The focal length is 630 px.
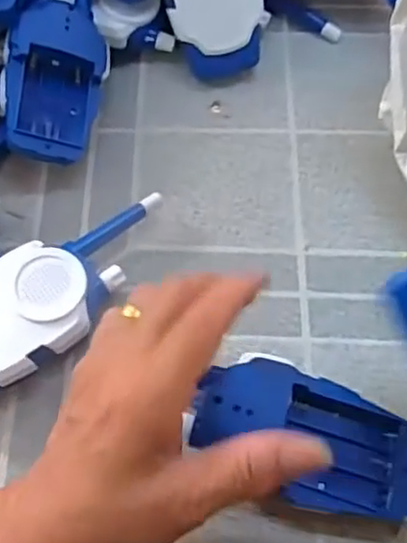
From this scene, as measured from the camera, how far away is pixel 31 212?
39.8cm

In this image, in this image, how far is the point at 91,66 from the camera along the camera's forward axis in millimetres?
390

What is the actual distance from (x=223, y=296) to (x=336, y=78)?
0.240 meters

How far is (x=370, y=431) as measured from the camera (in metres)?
0.339

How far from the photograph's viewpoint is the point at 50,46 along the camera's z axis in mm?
373

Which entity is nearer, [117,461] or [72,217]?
[117,461]

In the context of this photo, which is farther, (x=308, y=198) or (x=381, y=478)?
(x=308, y=198)

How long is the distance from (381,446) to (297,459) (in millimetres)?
96

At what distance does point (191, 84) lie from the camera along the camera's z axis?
17.27 inches

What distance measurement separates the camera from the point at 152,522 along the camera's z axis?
0.257 m

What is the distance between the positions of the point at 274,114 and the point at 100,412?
10.19 inches

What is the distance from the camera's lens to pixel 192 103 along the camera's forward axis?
43.4cm

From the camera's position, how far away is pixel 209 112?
432 mm

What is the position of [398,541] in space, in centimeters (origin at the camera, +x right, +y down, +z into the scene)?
(9.7, 13.6, 34.2)

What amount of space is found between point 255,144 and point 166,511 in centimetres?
25.1

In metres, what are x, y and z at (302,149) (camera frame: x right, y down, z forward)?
(0.065, -0.082, 0.425)

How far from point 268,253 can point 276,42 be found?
0.543 ft

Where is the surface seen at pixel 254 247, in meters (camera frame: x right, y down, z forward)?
(0.031, -0.016, 0.398)

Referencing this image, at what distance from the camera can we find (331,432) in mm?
342

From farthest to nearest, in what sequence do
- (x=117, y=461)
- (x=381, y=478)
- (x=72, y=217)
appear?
(x=72, y=217) > (x=381, y=478) > (x=117, y=461)

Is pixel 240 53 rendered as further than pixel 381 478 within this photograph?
Yes

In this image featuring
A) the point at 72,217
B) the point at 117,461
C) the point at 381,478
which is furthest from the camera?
the point at 72,217

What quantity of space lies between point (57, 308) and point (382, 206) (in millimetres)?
213
